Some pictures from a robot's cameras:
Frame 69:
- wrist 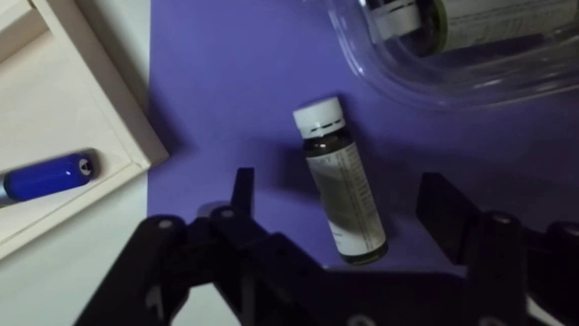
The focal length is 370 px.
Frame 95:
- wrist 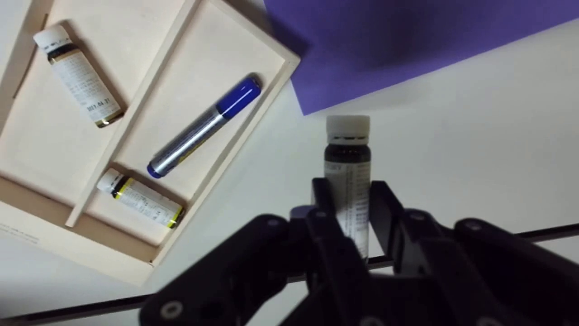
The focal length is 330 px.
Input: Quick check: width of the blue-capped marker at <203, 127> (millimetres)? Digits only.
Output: 19
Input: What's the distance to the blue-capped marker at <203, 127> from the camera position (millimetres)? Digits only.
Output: 285
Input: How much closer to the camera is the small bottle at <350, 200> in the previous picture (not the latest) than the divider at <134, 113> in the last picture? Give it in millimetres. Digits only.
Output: 109
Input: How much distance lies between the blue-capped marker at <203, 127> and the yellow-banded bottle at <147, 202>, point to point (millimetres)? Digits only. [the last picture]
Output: 93
